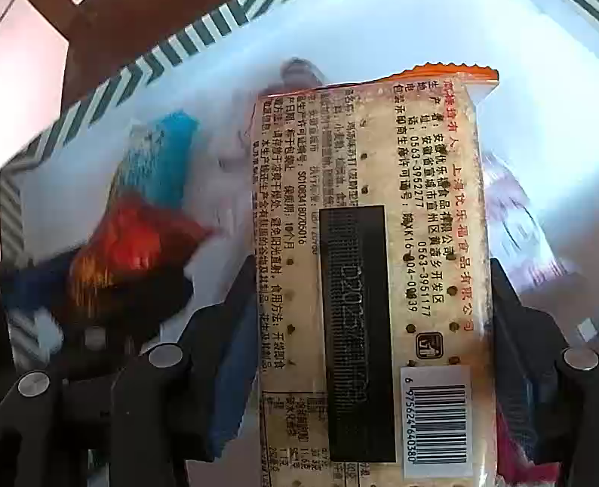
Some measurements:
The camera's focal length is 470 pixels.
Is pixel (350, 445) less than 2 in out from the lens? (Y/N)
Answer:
N.
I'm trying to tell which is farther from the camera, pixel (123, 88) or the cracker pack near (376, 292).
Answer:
The more distant is pixel (123, 88).
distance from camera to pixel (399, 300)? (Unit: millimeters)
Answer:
Pixel (399, 300) sits about 98 mm away.
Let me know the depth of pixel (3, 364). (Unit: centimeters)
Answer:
16 cm.
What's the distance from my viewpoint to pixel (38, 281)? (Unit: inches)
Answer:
Pixel (38, 281) sits about 6 in away.
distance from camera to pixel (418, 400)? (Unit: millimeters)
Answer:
Looks like 94 mm.
